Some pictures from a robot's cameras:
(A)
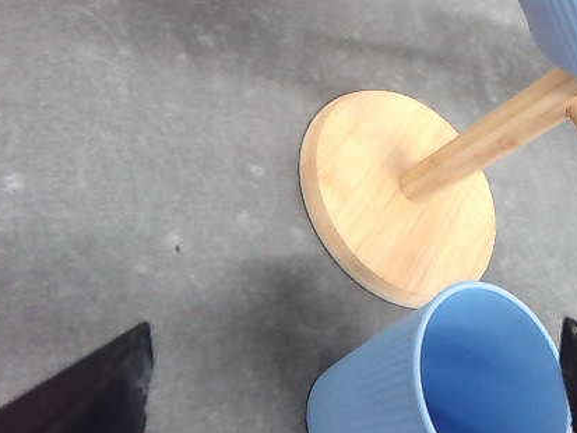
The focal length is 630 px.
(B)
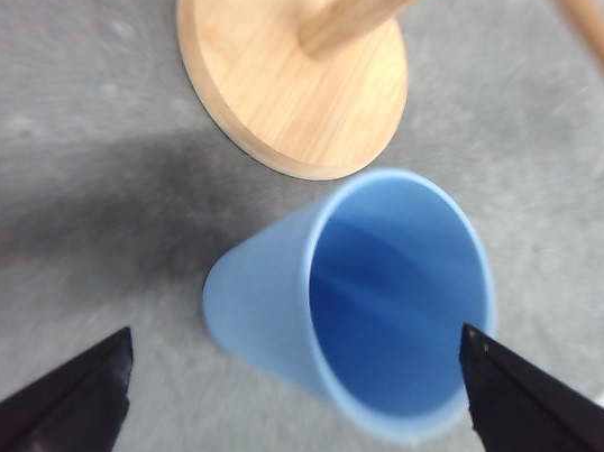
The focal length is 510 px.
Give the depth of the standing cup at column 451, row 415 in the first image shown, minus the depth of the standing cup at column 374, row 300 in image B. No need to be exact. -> 9cm.
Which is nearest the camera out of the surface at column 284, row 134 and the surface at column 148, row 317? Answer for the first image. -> The surface at column 148, row 317.
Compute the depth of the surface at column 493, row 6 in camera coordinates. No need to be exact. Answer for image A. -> 56cm.
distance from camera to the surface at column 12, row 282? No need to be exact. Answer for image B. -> 20cm.
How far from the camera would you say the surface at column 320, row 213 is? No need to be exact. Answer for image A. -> 37cm.
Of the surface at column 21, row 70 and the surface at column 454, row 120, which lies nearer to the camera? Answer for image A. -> The surface at column 21, row 70.
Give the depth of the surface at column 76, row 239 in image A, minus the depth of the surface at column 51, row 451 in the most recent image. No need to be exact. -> 22cm.
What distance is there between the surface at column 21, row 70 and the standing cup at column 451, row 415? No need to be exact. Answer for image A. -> 27cm.
